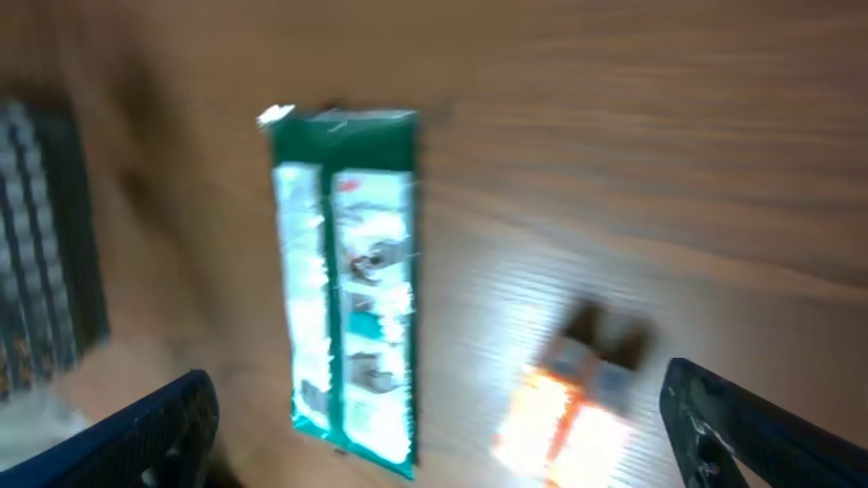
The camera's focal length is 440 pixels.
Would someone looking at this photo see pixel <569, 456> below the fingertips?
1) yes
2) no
1)
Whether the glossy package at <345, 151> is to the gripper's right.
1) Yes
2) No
2)
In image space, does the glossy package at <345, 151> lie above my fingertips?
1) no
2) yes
2)
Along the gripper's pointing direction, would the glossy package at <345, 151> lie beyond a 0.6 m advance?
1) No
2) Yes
1)
